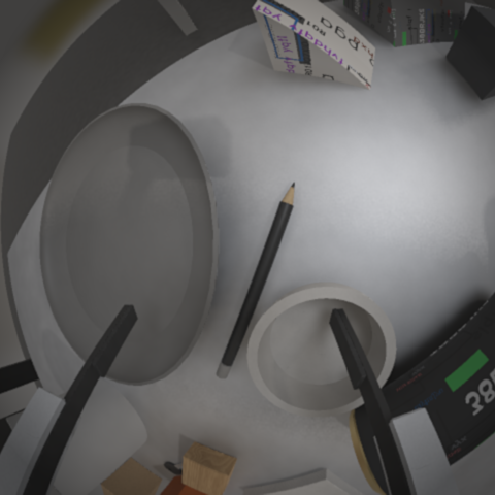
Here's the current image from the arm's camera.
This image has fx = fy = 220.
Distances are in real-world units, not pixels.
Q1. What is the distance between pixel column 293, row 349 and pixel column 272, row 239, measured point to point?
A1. 2.4 inches

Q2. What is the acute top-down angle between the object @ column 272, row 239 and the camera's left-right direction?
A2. 70°

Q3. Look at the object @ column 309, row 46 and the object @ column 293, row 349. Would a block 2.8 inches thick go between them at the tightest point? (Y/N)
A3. Y

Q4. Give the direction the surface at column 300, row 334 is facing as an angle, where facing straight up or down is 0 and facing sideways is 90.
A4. 0°

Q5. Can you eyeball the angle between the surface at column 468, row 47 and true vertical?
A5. 0°

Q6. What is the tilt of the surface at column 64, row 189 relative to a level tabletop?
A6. 38°

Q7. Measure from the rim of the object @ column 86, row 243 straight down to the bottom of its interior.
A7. 0.9 inches

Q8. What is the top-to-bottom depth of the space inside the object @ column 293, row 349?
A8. 0.9 inches

